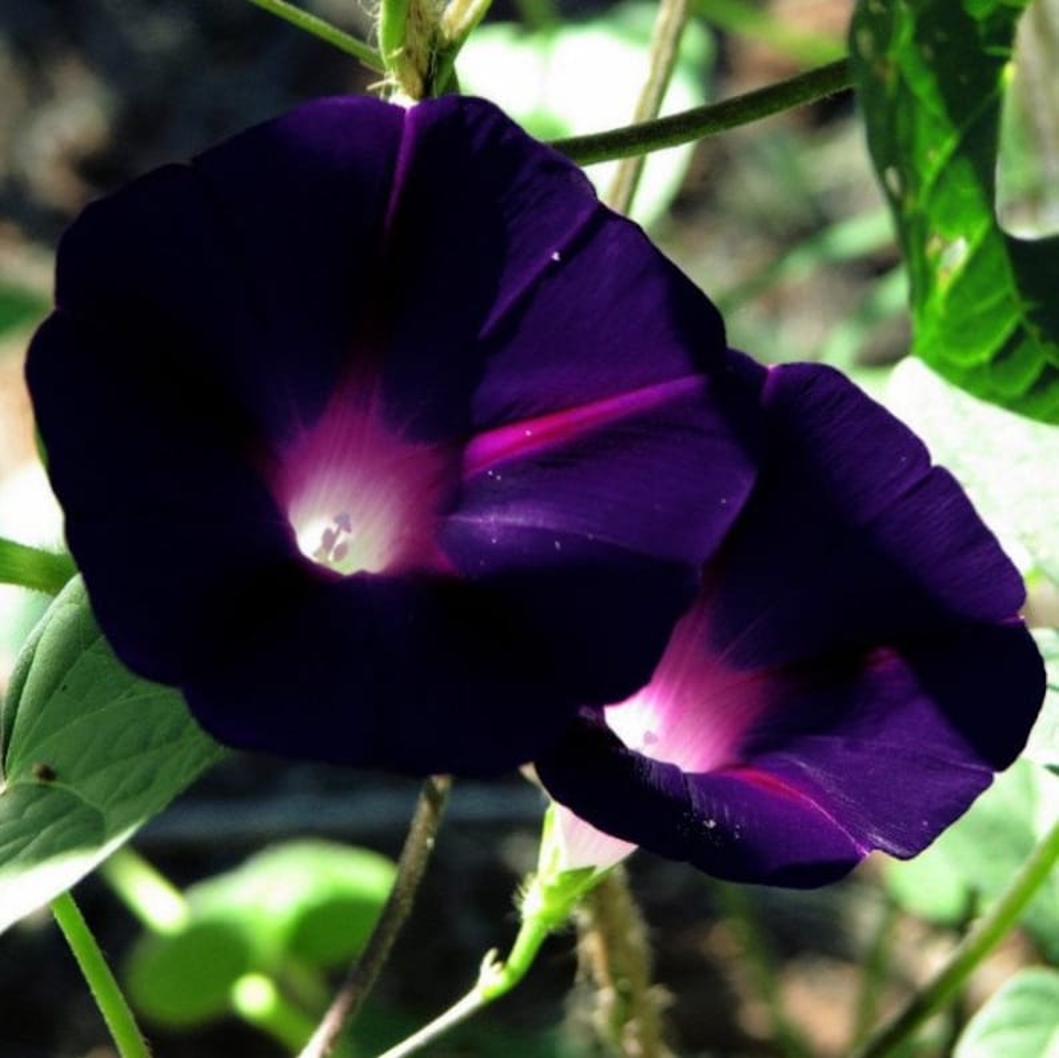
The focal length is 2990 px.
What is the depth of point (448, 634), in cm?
21.6
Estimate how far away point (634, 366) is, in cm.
21.8
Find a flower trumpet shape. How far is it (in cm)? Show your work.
Position in the image: (384, 434)
Edge pixels: (59, 295), (699, 567)
Apparent size = √((699 − 59)² + (567 − 295)²) = 695 px
Real size ≈ 5.0 cm
Distance = focal length × real size ÷ apparent size = 2990 × 5.0 ÷ 695 = 21.5 cm
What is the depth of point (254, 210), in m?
0.214
